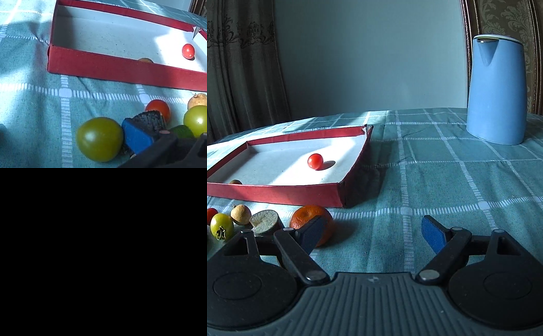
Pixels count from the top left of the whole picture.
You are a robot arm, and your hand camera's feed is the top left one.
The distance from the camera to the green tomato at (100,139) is 14 centimetres.
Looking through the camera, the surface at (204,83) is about 26 centimetres away.
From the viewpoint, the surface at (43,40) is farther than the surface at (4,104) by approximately 10 centimetres.
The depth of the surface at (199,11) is 100 centimetres.
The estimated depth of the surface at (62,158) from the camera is 14 centimetres.
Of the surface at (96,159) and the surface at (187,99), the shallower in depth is the surface at (96,159).
